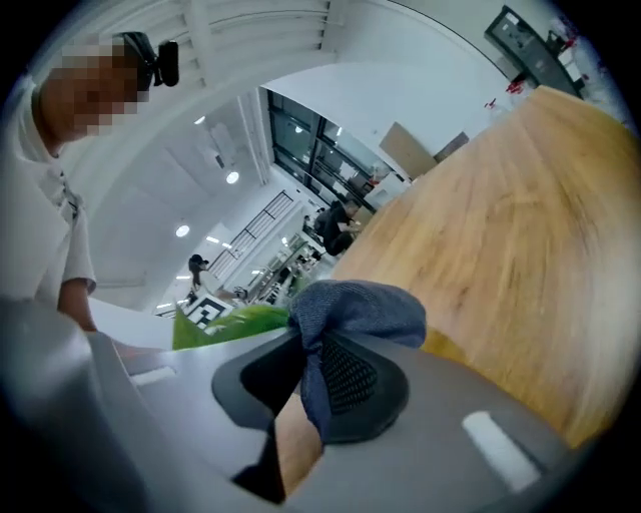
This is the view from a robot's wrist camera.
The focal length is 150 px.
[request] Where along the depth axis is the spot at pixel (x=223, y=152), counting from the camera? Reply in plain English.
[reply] The spot at pixel (x=223, y=152) sits about 14.0 feet away.
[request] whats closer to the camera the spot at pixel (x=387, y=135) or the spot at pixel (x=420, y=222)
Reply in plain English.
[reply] The spot at pixel (x=420, y=222) is in front.
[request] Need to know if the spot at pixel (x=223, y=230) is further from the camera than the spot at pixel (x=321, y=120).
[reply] yes
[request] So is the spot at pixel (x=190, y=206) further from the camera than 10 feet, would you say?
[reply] yes
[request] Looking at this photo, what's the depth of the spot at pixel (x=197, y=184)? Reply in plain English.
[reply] Looks like 14.5 feet.
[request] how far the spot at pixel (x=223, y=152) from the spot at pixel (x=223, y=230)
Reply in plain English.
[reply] Just about 11.1 feet.
